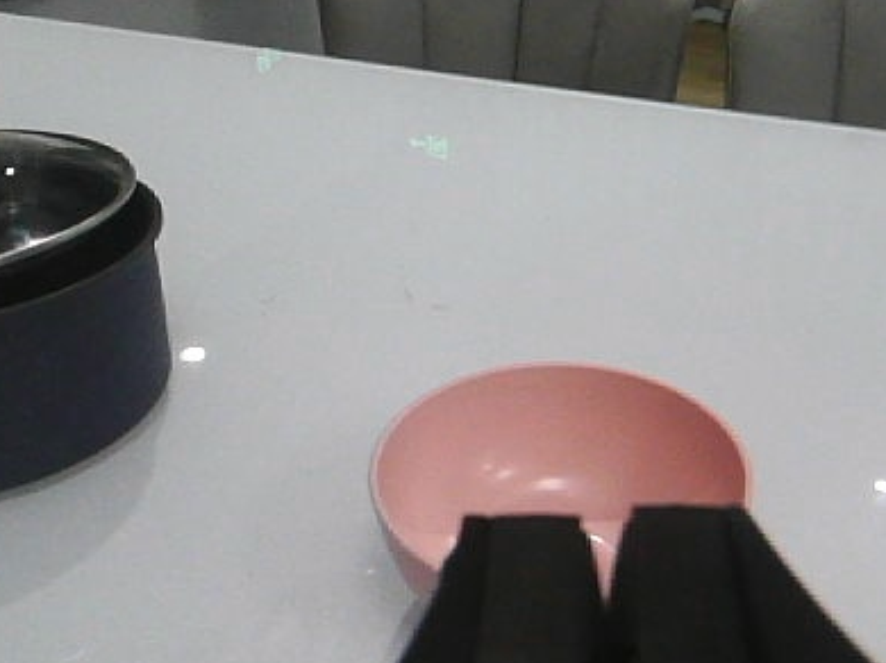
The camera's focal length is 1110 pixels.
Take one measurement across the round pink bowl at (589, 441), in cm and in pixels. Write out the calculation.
Actual size ≈ 13.4 cm
Edge pixels: (371, 481), (748, 467)
Size in pixels = √((748 − 371)² + (481 − 467)²) = 377 px
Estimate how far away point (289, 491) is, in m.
0.47
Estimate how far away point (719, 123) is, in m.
0.88
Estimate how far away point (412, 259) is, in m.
0.66
